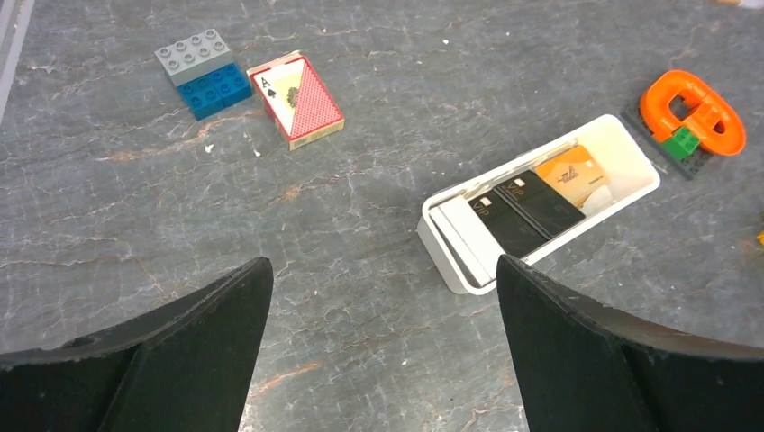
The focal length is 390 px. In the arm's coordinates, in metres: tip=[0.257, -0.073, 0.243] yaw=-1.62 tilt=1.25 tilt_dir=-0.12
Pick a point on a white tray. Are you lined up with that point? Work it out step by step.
White tray: pixel (603, 135)
Where the gripper would land if lowered vertically: (337, 325)
Gap right in the picture ≈ 0.301 m
Gap up in the picture ≈ 0.215 m
Picture right, in the arm's axes = (cos(yaw), sin(yaw)) = (cos(-1.62), sin(-1.62)) = (-0.049, -0.999)
Picture up, in the arm's axes = (-sin(yaw), cos(yaw)) = (0.999, -0.049)
Move = gap right * picture right + gap up * picture up = 0.301 * (-0.049, -0.999) + 0.215 * (0.999, -0.049) = (0.200, -0.311) m
Goal = tip + move = (0.257, -0.073) + (0.200, -0.311) = (0.457, -0.384) m
Length of the move = sqrt(0.200^2 + (-0.311)^2) = 0.370 m
Lined up (within 0.02 m)? 0.370 >= 0.02, so no
